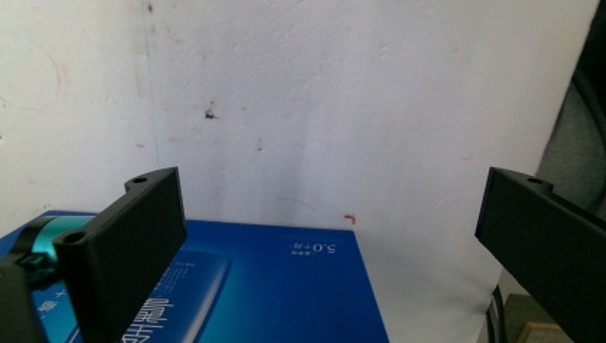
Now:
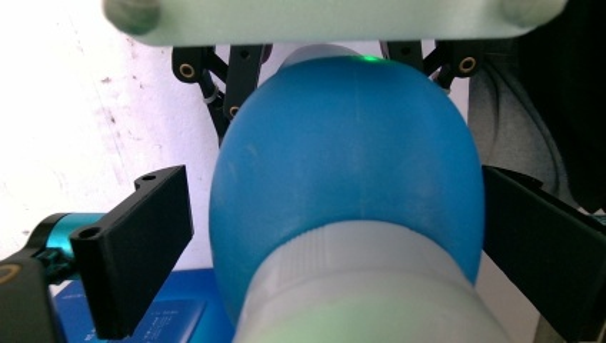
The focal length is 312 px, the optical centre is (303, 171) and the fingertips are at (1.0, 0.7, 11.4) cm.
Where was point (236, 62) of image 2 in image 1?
out of view
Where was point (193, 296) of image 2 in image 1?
[217, 251]
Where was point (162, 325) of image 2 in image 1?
[176, 277]
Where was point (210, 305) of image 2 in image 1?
[236, 264]
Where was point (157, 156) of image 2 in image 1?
[198, 69]
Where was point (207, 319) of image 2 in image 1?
[235, 279]
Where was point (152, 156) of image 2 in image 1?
[190, 67]
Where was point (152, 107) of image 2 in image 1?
[205, 3]
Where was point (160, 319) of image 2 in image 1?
[173, 270]
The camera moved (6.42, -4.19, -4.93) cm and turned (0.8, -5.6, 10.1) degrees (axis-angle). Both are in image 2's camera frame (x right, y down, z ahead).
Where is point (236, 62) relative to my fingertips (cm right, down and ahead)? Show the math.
Match in image 1: out of view, so can't triangulate
Estimated depth ≈ 12.1 cm
Right of the camera = (x - centre x) × depth / focal length = (236 - 303) × 12.1 / 312 = -2.6 cm
Down from the camera = (y - centre y) × depth / focal length = (62 - 171) × 12.1 / 312 = -4.2 cm
Offset = (right, down, depth) - fingertips = (-2.6, -4.2, 12.1) - (1.0, 0.7, 11.4) = (-3.6, -4.9, 0.7) cm
Between the fingers? no
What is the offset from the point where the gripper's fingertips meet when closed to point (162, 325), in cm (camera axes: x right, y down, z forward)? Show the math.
Match in image 1: (176, 277)
Lens distortion: small
Without the rotation = (176, 277) rotated by (-0.8, 5.6, -10.1) degrees = (230, 296)
Parallax in x = 230 - 162 = 68 px
Pixels from centre = 230 - 303 = -73 px
Depth = (focal length × move right - pixels from centre × move ahead) / parallax = (312 × 6.42 - (-73) × (-4.93)) / 68 = (2003.04 - 359.89) / 68 = 1643.15 / 68 = 24.2 cm
Right of the camera ≈ -11.0 cm
Down from the camera ≈ 12.0 cm
Offset = (right, down, depth) - fingertips = (-11.0, 12.0, 24.2) - (1.0, 0.7, 11.4) = (-12.0, 11.3, 12.8) cm
Between the fingers? no
